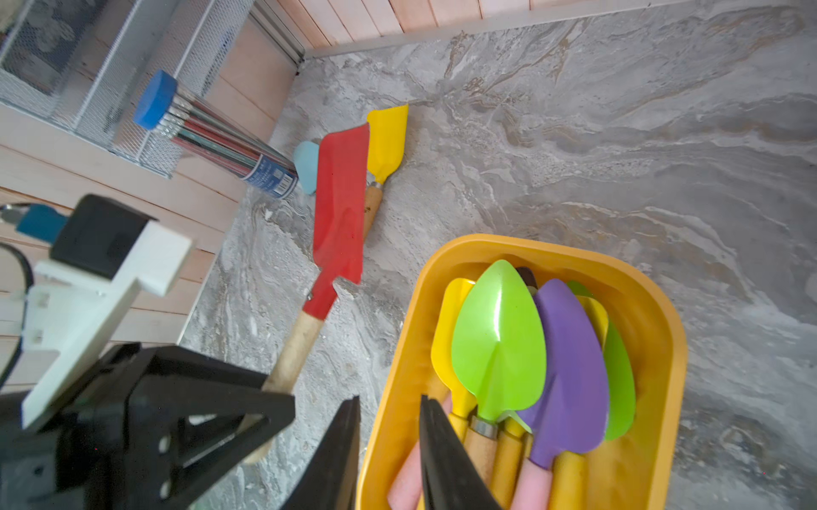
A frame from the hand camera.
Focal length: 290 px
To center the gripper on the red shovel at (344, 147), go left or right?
left

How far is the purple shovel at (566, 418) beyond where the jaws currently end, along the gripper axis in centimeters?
5.6 centimetres

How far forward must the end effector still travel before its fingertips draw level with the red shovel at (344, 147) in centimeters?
13.4 centimetres

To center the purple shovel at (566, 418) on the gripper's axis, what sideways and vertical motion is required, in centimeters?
right 11.0 centimetres / down 8.2 centimetres

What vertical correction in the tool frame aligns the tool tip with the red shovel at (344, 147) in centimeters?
up 6.1 centimetres

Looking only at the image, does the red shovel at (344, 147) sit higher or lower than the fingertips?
higher

